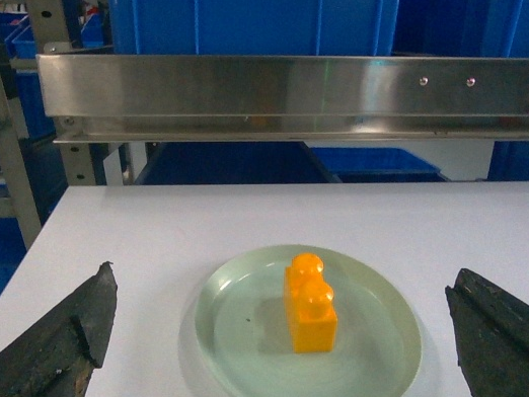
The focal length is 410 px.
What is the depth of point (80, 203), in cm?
52.2
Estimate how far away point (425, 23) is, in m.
0.583
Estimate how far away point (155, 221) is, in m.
0.484
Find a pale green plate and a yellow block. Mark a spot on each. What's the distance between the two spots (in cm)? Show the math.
Pale green plate: at (235, 346), depth ≈ 32.3 cm
Yellow block: at (309, 303), depth ≈ 29.9 cm
Difference across the image ≈ 6.8 cm
Depth difference = 32.3 - 29.9 = 2.4 cm
Total distance = √(difference across the image² + depth difference²) = √(6.8² + 2.4²) = 7.2 cm
